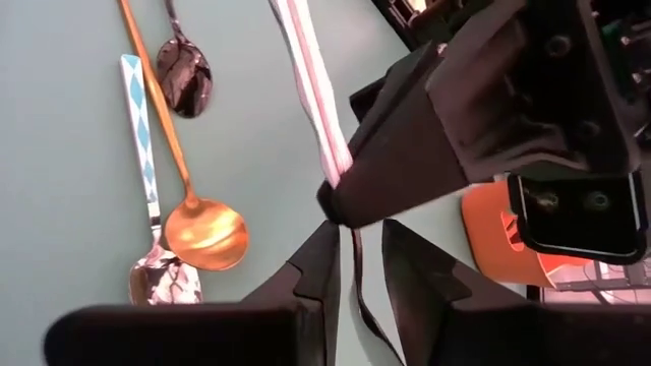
Input: Could you work out the distance between the blue-and-white diamond handle at 143,133 and the surface at 110,27?
Output: The distance is about 80 millimeters.
Input: which one closer to camera, the surface at 433,271 or the surface at 259,20?
Output: Pretty sure it's the surface at 433,271.
Input: At what distance from the camera does the blue-and-white diamond handle at 143,133 appear?
Output: Its depth is about 207 millimeters.
Input: What distance separates the gold spoon at 205,233 from the camera?
Output: It's about 200 millimeters away.
